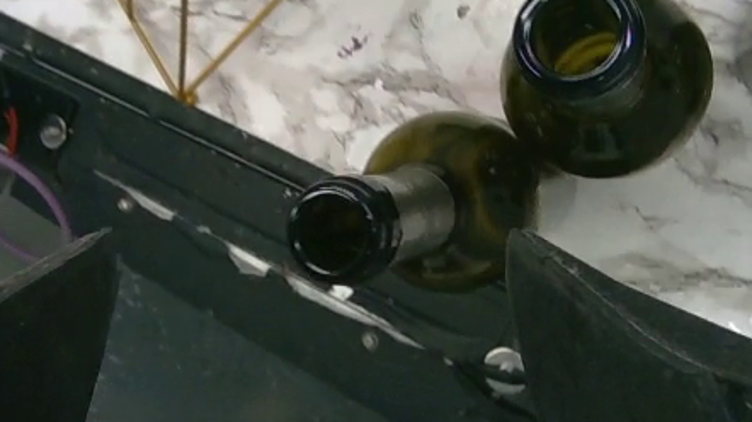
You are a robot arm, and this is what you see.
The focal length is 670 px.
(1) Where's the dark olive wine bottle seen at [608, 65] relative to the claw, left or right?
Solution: right
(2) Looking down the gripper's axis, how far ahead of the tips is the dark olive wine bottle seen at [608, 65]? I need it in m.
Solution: 0.025 m
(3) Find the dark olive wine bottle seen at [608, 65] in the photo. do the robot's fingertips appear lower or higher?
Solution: lower
